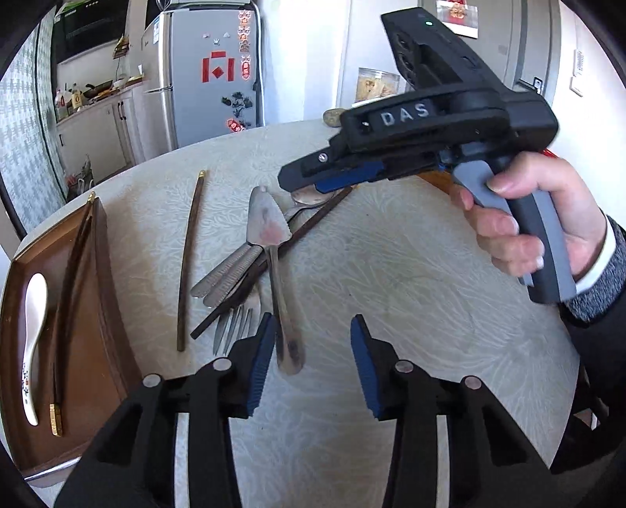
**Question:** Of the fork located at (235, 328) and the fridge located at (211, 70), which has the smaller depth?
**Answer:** The fork.

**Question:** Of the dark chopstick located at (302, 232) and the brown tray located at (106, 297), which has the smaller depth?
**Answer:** The brown tray.

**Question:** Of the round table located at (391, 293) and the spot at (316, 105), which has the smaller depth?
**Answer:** The round table located at (391, 293).

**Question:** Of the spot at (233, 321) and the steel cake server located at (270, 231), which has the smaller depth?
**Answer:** The spot at (233, 321).

